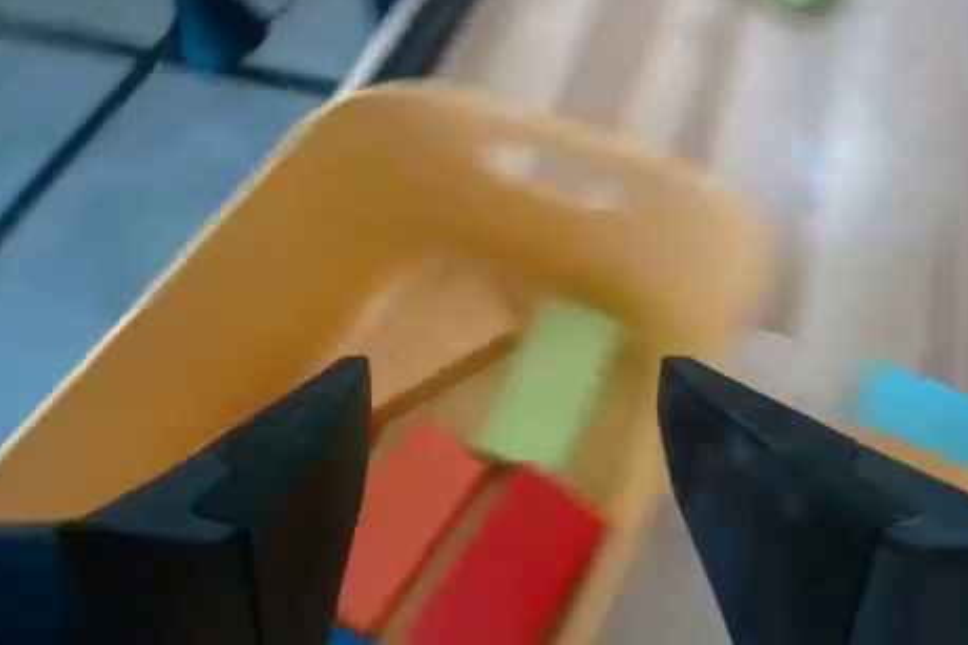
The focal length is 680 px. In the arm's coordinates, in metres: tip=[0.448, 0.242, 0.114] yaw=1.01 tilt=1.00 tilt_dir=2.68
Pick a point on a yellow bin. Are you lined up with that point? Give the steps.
Yellow bin: at (416, 173)
Going straight down, the gripper lands at: (549, 551)
Gap right in the picture ≈ -0.036 m
Gap up in the picture ≈ 0.121 m
Picture right, in the arm's axes = (cos(yaw), sin(yaw)) = (cos(1.01), sin(1.01)) = (0.532, 0.847)
Picture up, in the arm's axes = (-sin(yaw), cos(yaw)) = (-0.847, 0.532)
Move = gap right × picture right + gap up × picture up = -0.036 × (0.532, 0.847) + 0.121 × (-0.847, 0.532) = (-0.122, 0.034) m
New position = tip + move = (0.448, 0.242) + (-0.122, 0.034) = (0.326, 0.276) m
Length of the move = √((-0.122)² + 0.034²) = 0.127 m
Lined up (within 0.02 m)? 0.127 ≥ 0.02, so no
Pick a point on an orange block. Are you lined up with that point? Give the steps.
Orange block: at (435, 326)
Going straight down, the gripper lands at: (549, 551)
Gap right in the picture ≈ -0.034 m
Gap up in the picture ≈ 0.077 m
Picture right, in the arm's axes = (cos(yaw), sin(yaw)) = (cos(1.01), sin(1.01)) = (0.532, 0.847)
Picture up, in the arm's axes = (-sin(yaw), cos(yaw)) = (-0.847, 0.532)
Move = gap right × picture right + gap up × picture up = -0.034 × (0.532, 0.847) + 0.077 × (-0.847, 0.532) = (-0.083, 0.012) m
New position = tip + move = (0.448, 0.242) + (-0.083, 0.012) = (0.365, 0.254) m
Length of the move = √((-0.083)² + 0.012²) = 0.084 m
Lined up (within 0.02 m)? 0.084 ≥ 0.02, so no
